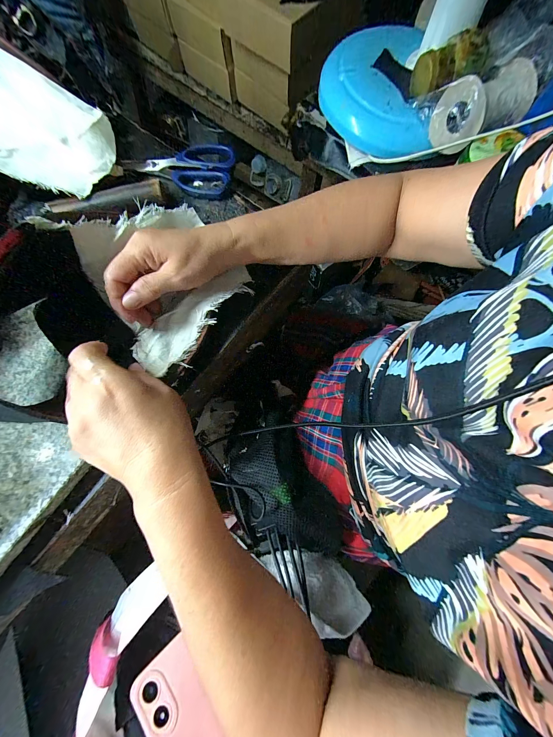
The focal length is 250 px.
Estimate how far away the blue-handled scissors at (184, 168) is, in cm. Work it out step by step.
Opposite edges: (120, 162), (231, 180)
True size across the line of sight ≈ 15.0 cm
Apparent size = √((231 − 120)² + (180 − 162)²) = 112 px
Depth = focal length × true size ÷ apparent size = 250 × 15.0 ÷ 112 = 33.5 cm
